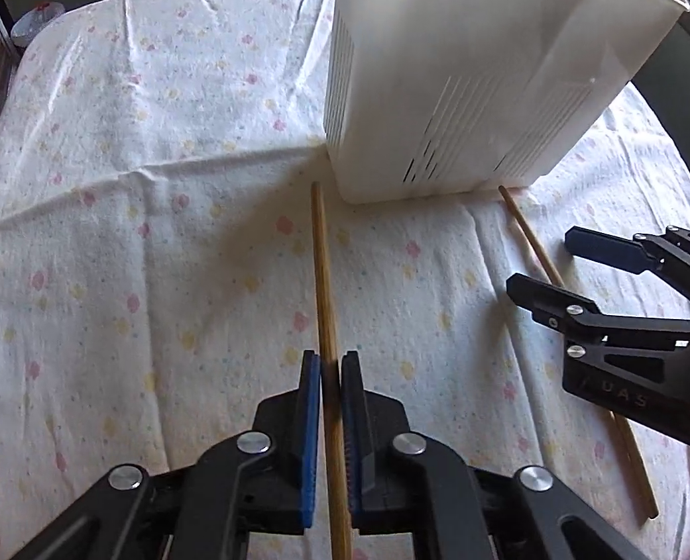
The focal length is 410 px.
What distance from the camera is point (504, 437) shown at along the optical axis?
0.603 feet

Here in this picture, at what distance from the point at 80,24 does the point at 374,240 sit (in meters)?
0.333

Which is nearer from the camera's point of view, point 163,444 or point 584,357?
point 584,357

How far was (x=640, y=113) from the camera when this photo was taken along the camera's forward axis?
0.990 feet

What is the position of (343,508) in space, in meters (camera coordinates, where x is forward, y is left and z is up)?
(0.119, 0.000, -0.075)

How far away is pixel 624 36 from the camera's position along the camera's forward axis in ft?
0.368

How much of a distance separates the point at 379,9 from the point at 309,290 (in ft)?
0.431

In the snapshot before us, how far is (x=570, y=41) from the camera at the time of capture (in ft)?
0.382

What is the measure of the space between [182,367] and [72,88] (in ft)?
0.752

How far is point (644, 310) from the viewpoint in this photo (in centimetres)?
22.3

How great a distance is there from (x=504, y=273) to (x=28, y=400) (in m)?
0.265

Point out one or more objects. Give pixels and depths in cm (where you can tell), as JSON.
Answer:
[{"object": "white slotted utensil holder", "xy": [464, 50], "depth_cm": 11.9}, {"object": "floral tablecloth", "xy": [146, 228], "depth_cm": 19.8}, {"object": "long wooden chopstick", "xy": [322, 267]}]

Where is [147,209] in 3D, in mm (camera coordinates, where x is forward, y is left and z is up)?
(202, 107, 38)

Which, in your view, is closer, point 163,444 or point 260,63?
point 163,444

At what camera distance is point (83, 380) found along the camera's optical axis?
166mm

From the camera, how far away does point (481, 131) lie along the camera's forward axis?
169mm

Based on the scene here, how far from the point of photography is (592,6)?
9.9 cm
